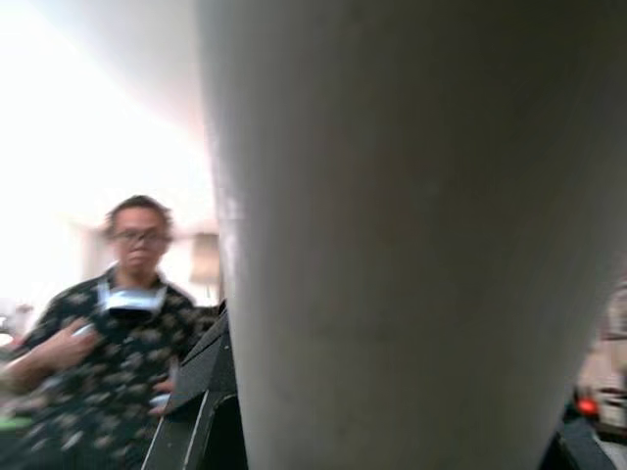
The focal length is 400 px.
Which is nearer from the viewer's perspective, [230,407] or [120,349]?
[230,407]

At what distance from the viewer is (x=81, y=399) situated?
1.030m

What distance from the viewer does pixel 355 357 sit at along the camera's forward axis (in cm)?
5.3

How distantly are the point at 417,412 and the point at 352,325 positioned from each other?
1.6 centimetres

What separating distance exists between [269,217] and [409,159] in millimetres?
19

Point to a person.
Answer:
(109, 323)

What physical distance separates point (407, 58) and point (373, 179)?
1.3cm

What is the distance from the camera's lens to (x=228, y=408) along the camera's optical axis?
68mm

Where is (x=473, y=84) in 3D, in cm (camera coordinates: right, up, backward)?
(1.7, 1.6, -4.1)

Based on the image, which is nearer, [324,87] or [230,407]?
[324,87]

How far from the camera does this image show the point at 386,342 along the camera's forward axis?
2.04 inches

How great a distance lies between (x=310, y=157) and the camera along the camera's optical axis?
0.046 meters

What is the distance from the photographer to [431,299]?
0.159 feet

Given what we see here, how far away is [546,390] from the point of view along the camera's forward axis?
0.189ft

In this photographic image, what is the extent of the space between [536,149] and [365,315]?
1.09 inches

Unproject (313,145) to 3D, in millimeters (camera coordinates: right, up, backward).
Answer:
(0, 10, -45)

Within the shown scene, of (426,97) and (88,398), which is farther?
(88,398)

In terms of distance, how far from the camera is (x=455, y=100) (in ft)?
0.137
